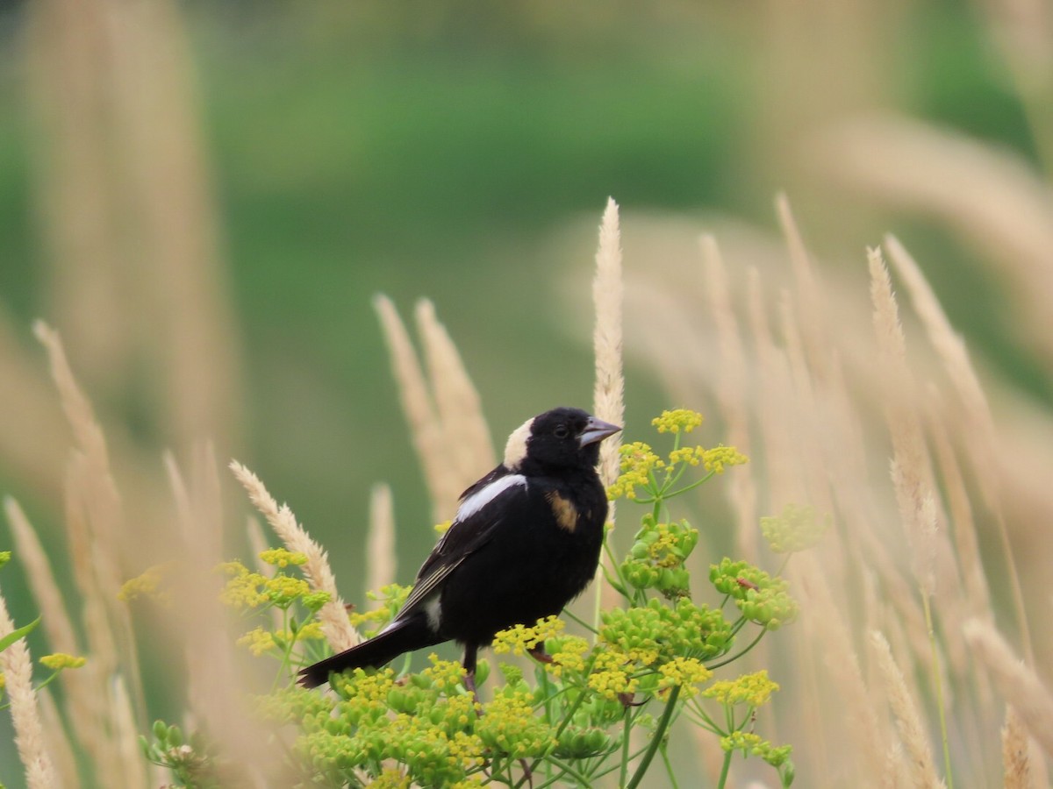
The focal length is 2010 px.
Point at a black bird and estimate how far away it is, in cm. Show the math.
Location: (505, 547)
Endpoints: (315, 685), (618, 427)
Span in pixels = sqrt((618 - 315)^2 + (685 - 427)^2) = 398 px
True span: about 14.8 cm
Distance from the camera = focal length * true span / span in pixels = 2010 * 14.8 / 398 = 74.7 cm
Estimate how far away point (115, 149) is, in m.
0.423
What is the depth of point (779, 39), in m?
0.660
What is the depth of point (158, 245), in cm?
41.9
